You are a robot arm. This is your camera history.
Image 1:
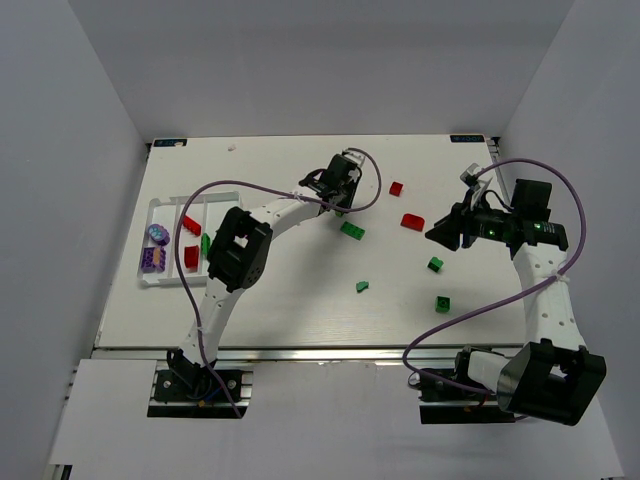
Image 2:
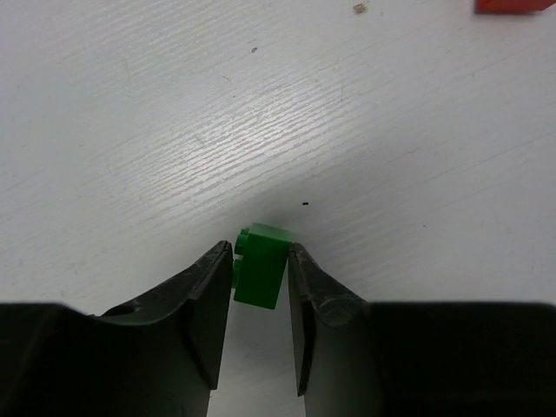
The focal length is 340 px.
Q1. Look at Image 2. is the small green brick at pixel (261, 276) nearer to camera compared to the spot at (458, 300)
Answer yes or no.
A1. yes

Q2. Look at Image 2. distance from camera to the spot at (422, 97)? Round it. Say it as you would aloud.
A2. seventeen centimetres

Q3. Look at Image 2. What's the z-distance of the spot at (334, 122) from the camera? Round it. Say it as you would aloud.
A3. seventeen centimetres

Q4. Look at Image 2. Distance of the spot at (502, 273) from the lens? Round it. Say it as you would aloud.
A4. eighteen centimetres

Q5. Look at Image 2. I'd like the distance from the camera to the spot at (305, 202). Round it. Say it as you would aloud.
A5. eighteen centimetres

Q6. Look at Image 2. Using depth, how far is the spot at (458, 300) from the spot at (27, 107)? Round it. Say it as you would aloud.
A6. twenty-five centimetres

